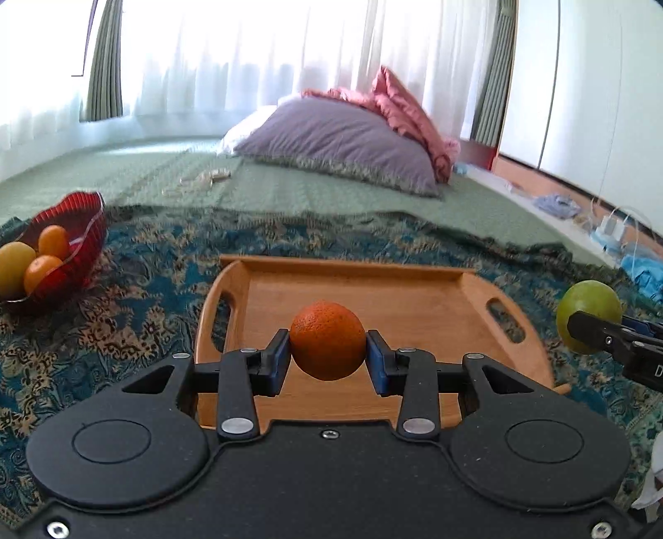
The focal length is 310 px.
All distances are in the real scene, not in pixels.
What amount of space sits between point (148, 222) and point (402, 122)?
2.882 feet

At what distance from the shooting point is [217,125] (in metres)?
1.49

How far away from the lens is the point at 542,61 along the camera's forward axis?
1049 mm

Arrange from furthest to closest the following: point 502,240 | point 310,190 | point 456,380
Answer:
point 310,190, point 502,240, point 456,380

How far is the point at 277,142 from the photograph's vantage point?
0.96 metres

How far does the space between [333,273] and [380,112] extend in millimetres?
915

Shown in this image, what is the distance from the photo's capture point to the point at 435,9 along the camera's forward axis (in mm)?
1244

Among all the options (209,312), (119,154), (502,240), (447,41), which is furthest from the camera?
(447,41)

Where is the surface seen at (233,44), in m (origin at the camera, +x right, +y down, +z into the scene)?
(-0.502, -1.124, 1.262)

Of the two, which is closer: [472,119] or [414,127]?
[414,127]

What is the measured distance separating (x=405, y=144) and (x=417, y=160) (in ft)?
0.23

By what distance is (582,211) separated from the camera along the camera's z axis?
0.94m

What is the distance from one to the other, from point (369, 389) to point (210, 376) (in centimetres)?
20.2

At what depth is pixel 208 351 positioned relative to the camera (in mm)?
238

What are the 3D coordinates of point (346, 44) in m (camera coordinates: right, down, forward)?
(0.088, -1.140, 1.337)

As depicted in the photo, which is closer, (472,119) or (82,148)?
(82,148)

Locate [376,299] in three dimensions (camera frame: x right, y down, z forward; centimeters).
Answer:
(5.8, 4.8, 38.3)

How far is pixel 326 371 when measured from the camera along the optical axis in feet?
0.43

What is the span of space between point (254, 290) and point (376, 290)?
156 millimetres

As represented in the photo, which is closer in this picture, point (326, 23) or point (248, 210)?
point (248, 210)

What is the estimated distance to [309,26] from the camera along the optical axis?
4.144 ft

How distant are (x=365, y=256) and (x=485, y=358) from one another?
405mm

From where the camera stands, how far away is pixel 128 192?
2.090 ft
